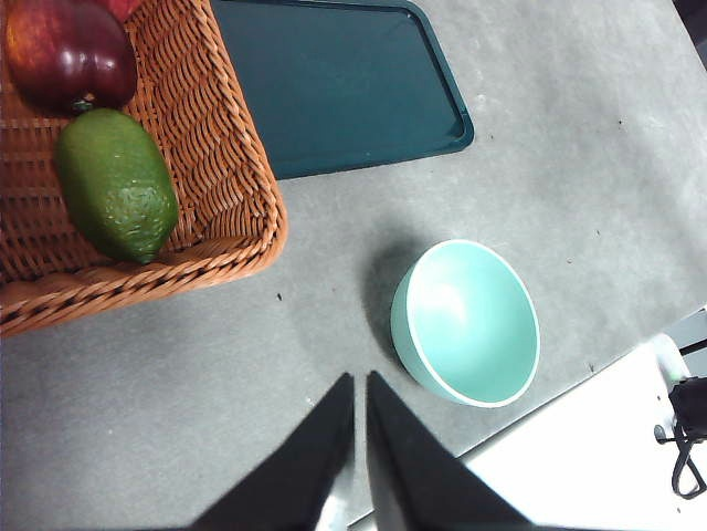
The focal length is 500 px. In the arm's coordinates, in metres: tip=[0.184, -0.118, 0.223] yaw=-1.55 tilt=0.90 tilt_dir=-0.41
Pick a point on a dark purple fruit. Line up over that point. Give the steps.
Dark purple fruit: at (67, 54)
Going straight down, the gripper lands at: (198, 455)
Gap right in the image ≈ -0.104 m
Gap up in the image ≈ 0.186 m
Image right, in the arm's axes = (cos(yaw), sin(yaw)) = (cos(-1.55), sin(-1.55)) = (0.021, -1.000)
Image up, in the arm's axes = (-sin(yaw), cos(yaw)) = (1.000, 0.021)
Move = gap right × image right + gap up × image up = -0.104 × (0.021, -1.000) + 0.186 × (1.000, 0.021) = (0.184, 0.108) m
Target = tip + move = (0.184, -0.118) + (0.184, 0.108) = (0.368, -0.010) m
Length of the move = √(0.184² + 0.108²) = 0.213 m
Lined up to begin with (within 0.02 m)? 0.213 ≥ 0.02, so no
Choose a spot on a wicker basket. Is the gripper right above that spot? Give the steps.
Wicker basket: at (227, 167)
Going straight down, the gripper lands at: (198, 455)
Gap right in the image ≈ -0.014 m, ignoring height (the point only appears right of the landing spot because of the viewpoint)
Gap up in the image ≈ 0.161 m
Image right, in the arm's axes = (cos(yaw), sin(yaw)) = (cos(-1.55), sin(-1.55)) = (0.021, -1.000)
Image up, in the arm's axes = (-sin(yaw), cos(yaw)) = (1.000, 0.021)
Move = gap right × image right + gap up × image up = -0.014 × (0.021, -1.000) + 0.161 × (1.000, 0.021) = (0.161, 0.017) m
Target = tip + move = (0.184, -0.118) + (0.161, 0.017) = (0.345, -0.101) m
Length of the move = √(0.161² + 0.017²) = 0.162 m
Lined up (within 0.02 m)? 0.162 ≥ 0.02, so no
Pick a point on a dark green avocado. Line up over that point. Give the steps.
Dark green avocado: at (116, 185)
Going straight down, the gripper lands at: (198, 455)
Gap right in the image ≈ -0.068 m
Gap up in the image ≈ 0.121 m
Image right, in the arm's axes = (cos(yaw), sin(yaw)) = (cos(-1.55), sin(-1.55)) = (0.021, -1.000)
Image up, in the arm's axes = (-sin(yaw), cos(yaw)) = (1.000, 0.021)
Move = gap right × image right + gap up × image up = -0.068 × (0.021, -1.000) + 0.121 × (1.000, 0.021) = (0.120, 0.071) m
Target = tip + move = (0.184, -0.118) + (0.120, 0.071) = (0.304, -0.047) m
Length of the move = √(0.120² + 0.071²) = 0.139 m
Lined up to begin with (within 0.02 m)? 0.139 ≥ 0.02, so no
